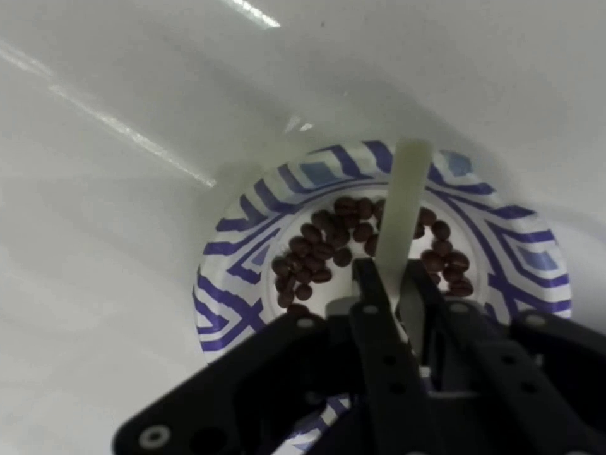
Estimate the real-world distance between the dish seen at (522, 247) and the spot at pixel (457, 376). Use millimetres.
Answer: roughly 97 millimetres
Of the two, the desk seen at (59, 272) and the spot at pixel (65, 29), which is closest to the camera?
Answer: It looks like the spot at pixel (65, 29) is nearer.
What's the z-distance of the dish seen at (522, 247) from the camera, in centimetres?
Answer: The dish seen at (522, 247) sits about 18.7 centimetres away.
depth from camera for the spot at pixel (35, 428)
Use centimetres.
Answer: Its depth is about 27.9 centimetres.
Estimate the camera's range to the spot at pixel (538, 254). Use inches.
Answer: It's about 7.3 inches away.
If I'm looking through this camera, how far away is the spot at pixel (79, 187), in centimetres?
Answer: Maybe 21.5 centimetres.
